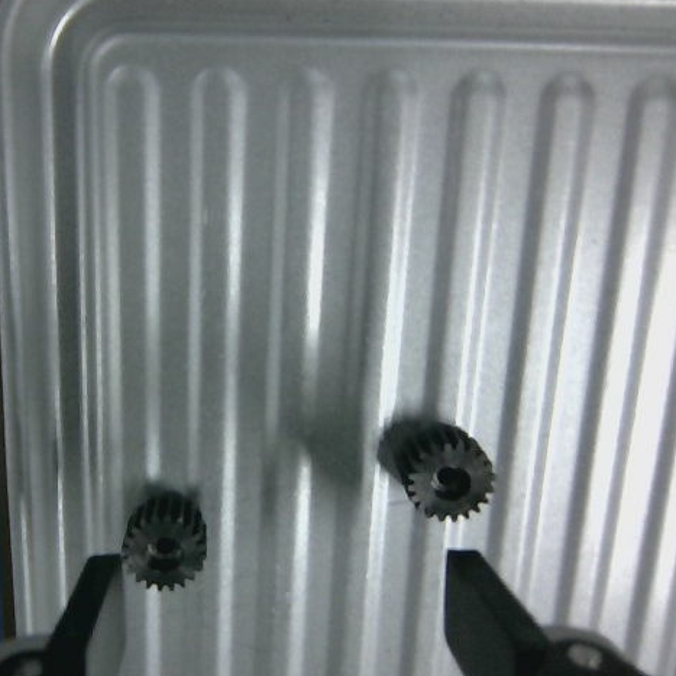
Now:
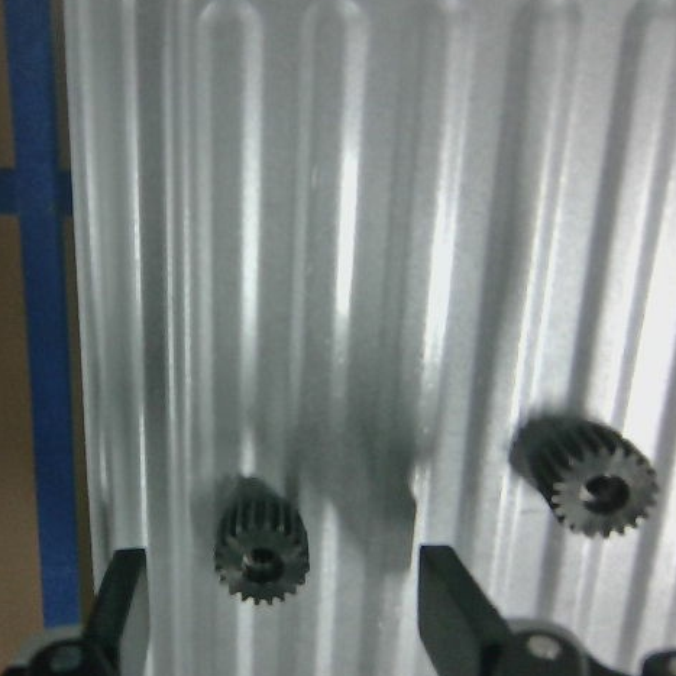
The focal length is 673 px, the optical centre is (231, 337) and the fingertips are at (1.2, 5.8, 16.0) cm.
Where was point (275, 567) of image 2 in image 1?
[175, 556]
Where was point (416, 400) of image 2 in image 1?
[297, 406]
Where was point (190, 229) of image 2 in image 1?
[100, 258]
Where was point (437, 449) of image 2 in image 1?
[317, 449]
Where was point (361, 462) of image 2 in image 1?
[252, 461]
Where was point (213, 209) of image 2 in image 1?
[120, 240]
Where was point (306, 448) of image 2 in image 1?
[204, 449]
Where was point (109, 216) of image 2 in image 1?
[28, 246]
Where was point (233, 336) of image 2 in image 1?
[139, 351]
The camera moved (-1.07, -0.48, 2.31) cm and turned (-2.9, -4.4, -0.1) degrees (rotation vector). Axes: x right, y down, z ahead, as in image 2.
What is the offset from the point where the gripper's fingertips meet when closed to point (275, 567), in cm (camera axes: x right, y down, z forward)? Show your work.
Same point in image 1: (175, 556)
Lens distortion: small
Corrected for the turn = (175, 556) rotated by (2.9, 4.4, 0.1) degrees = (227, 518)
Parallax in y = 518 − 567 = -49 px
Pixels from centre = 518 − 337 = 181 px
Depth = (focal length × move down − pixels from centre × move ahead) ÷ parallax = (673 × (-0.48) − 181 × 2.31) ÷ (-49) = (-323.04 − 418.11) ÷ (-49) = -741.15 ÷ (-49) = 15.1 cm
Right of the camera = (x − centre x) × depth ÷ focal length = (275 − 231) × 15.1 ÷ 673 = 1.0 cm
Down from the camera = (y − centre y) × depth ÷ focal length = (567 − 337) × 15.1 ÷ 673 = 5.2 cm
From the fingertips = (right, down, depth) − fingertips = (1.0, 5.2, 15.1) − (1.2, 5.8, 16.0) = (-0.2, -0.6, -0.9) cm
Between the fingers? yes
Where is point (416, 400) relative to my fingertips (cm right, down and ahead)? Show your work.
Same point in image 1: (297, 406)
Lens distortion: small
Corrected for the turn = (297, 406) rotated by (2.9, 4.4, 0.1) degrees = (349, 372)
Parallax in x = 349 − 416 = -67 px
Pixels from centre = 349 − 231 = 118 px
Depth = (focal length × move right − pixels from centre × move ahead) ÷ parallax = (673 × (-1.07) − 118 × 2.31) ÷ (-67) = (-720.11 − 272.58) ÷ (-67) = -992.69 ÷ (-67) = 14.8 cm
Right of the camera = (x − centre x) × depth ÷ focal length = (416 − 231) × 14.8 ÷ 673 = 4.1 cm
Down from the camera = (y − centre y) × depth ÷ focal length = (400 − 337) × 14.8 ÷ 673 = 1.4 cm
From the fingertips = (right, down, depth) − fingertips = (4.1, 1.4, 14.8) − (1.2, 5.8, 16.0) = (2.9, -4.4, -1.2) cm
Between the fingers? no
